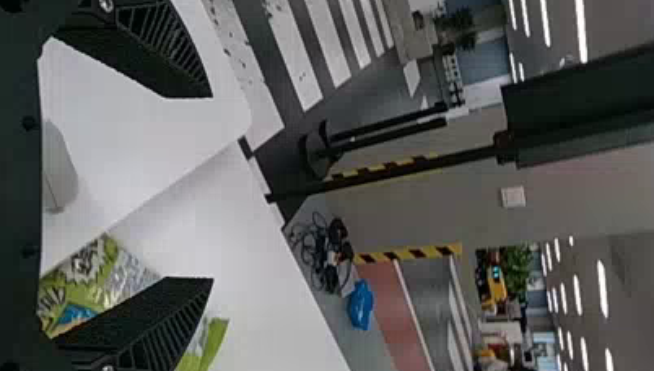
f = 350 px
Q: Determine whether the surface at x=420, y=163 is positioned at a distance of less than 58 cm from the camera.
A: No
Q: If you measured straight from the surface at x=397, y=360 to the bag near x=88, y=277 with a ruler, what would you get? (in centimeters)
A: They're about 343.8 cm apart.
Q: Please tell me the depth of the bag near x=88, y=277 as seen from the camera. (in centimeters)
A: The bag near x=88, y=277 sits about 33.4 cm away.
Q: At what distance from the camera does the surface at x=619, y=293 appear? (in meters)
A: I'd estimate 5.959 m.
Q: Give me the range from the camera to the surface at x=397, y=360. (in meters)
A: The surface at x=397, y=360 sits about 3.272 m away.
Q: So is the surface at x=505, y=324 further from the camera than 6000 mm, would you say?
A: Yes
